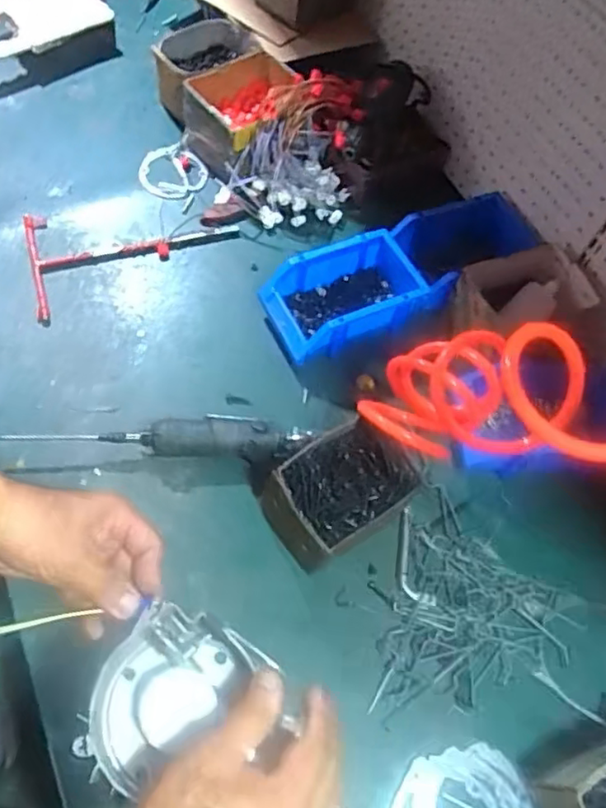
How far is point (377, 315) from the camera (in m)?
0.760
